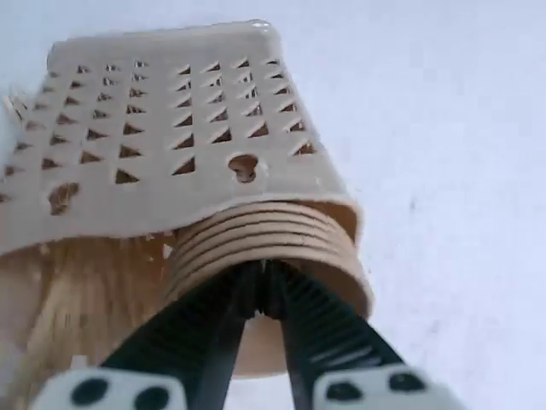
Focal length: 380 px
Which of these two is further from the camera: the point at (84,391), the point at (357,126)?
The point at (357,126).
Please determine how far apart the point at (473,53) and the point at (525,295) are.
20.6 cm.
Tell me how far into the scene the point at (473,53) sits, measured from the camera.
33.6 cm.
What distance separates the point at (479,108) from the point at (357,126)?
10.9 cm.
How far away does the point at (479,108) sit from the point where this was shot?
32.6 cm.
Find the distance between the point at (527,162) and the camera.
32.1 cm.
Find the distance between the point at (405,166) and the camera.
30.6 cm.
